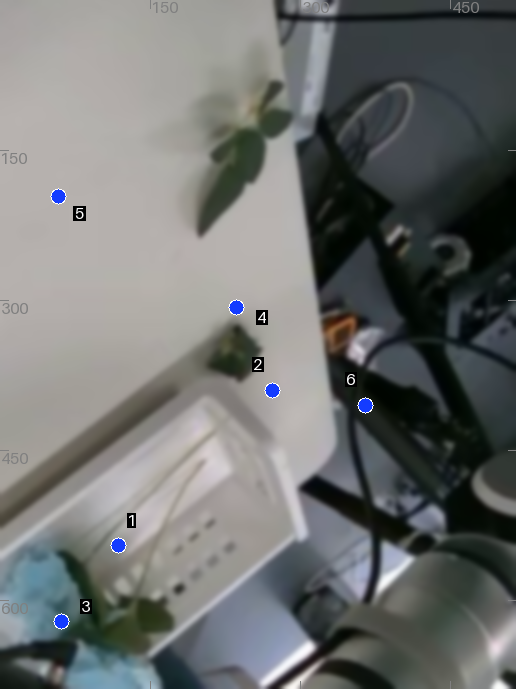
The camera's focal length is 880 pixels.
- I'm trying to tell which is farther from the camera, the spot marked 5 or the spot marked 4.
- The spot marked 4
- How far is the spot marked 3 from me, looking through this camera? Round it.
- 33 inches
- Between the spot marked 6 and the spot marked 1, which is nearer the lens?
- The spot marked 1
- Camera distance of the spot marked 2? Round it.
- 40 inches
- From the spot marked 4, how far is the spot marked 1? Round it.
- 13 inches
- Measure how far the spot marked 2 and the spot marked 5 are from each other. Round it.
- 18 inches
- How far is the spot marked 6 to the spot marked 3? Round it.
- 24 inches
